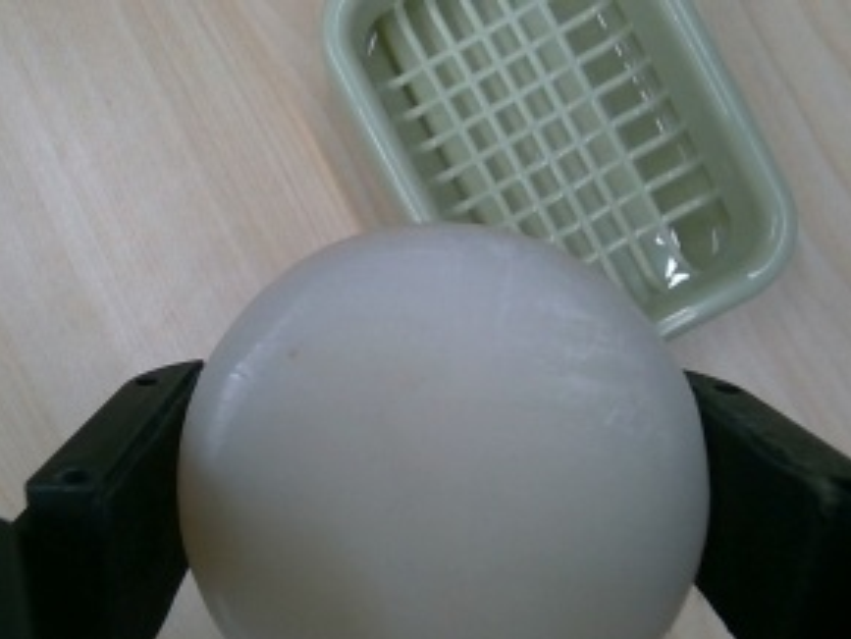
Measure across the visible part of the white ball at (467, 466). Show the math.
Real size ≈ 6.4 cm
Edges: (181, 466), (705, 466)
Apparent size = 705 - 181 = 524 px
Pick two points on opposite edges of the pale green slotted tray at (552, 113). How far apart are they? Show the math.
Real size ≈ 9.5 cm
Edges: (381, 167), (772, 167)
Apparent size = 772 - 381 = 391 px
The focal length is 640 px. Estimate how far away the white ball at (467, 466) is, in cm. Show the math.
Depth = focal length * real size / apparent size = 640 * 6.4 / 524 = 7.8 cm
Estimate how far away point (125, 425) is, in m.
0.078
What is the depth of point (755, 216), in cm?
15.5
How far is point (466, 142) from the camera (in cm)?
17.7
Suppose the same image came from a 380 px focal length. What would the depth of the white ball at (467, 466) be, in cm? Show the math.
Depth = focal length * real size / apparent size = 380 * 6.4 / 524 = 4.6 cm
